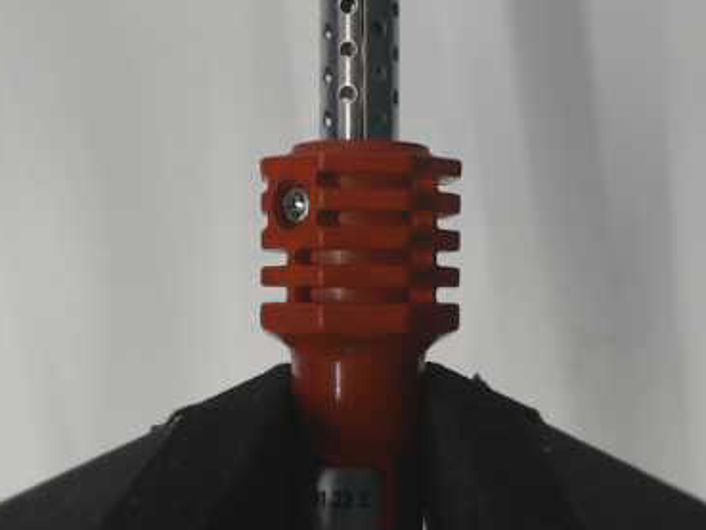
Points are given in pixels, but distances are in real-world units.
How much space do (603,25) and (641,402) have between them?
70mm

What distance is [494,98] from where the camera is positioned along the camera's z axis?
0.700 ft

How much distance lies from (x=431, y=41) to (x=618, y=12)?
0.105ft

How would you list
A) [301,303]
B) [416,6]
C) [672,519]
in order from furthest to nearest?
1. [416,6]
2. [301,303]
3. [672,519]

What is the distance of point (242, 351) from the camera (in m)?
0.222

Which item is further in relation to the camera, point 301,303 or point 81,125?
point 81,125

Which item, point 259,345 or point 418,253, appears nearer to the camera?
point 418,253

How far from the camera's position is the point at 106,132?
0.209m

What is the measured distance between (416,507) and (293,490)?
0.049ft

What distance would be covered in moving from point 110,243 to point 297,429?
7.7cm

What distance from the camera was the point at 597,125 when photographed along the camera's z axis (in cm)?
21.6

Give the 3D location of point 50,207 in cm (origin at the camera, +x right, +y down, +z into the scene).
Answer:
(-5.1, -1.0, 21.2)

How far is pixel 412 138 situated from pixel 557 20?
0.031 meters

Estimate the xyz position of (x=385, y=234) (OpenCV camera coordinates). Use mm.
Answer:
(4, -4, 144)

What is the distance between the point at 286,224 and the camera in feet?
0.493

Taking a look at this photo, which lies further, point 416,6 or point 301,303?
point 416,6

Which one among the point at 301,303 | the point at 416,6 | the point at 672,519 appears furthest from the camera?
the point at 416,6

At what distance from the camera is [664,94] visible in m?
0.216

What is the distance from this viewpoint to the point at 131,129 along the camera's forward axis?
8.24 inches

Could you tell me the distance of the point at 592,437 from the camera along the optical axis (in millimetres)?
232

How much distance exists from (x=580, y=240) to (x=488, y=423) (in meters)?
0.107

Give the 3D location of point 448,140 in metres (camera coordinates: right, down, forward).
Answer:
(0.016, -0.021, 0.215)

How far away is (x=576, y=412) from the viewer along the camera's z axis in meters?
0.230
